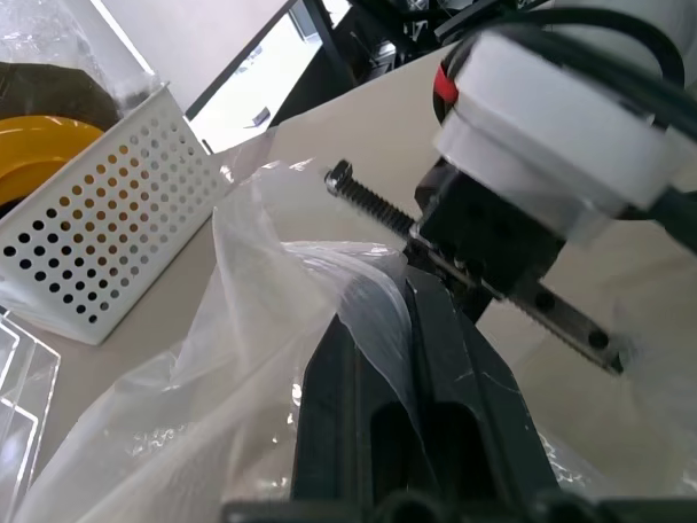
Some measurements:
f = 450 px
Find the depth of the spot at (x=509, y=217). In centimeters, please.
About 11.9 centimeters from the camera.
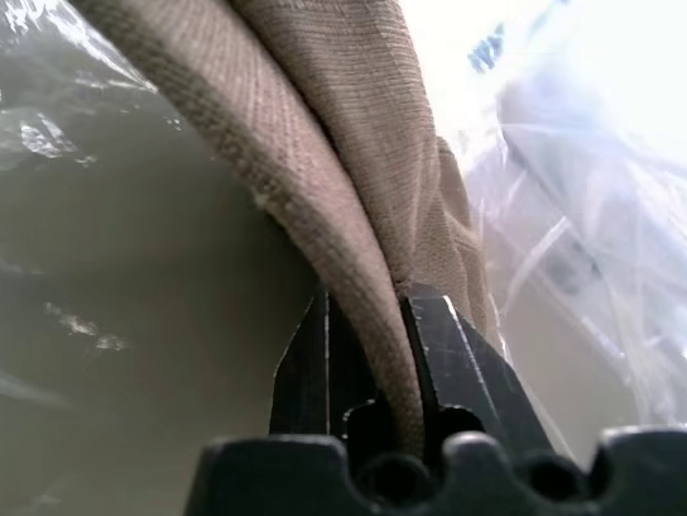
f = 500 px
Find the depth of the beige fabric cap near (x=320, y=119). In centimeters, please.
About 7.7 centimeters from the camera.
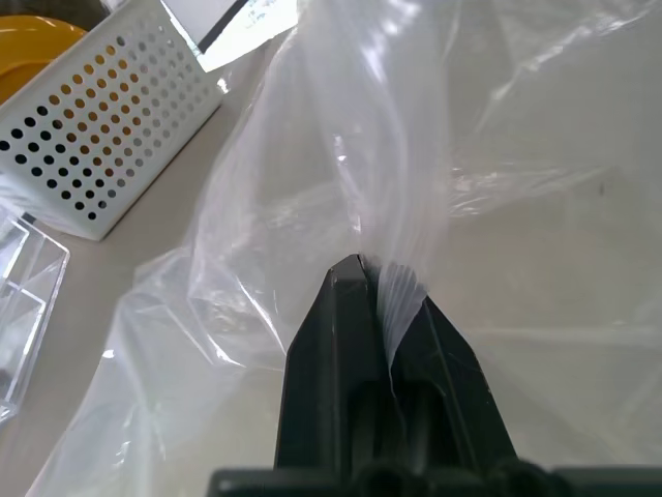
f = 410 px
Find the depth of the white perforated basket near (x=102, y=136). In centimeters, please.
About 42.7 centimeters from the camera.
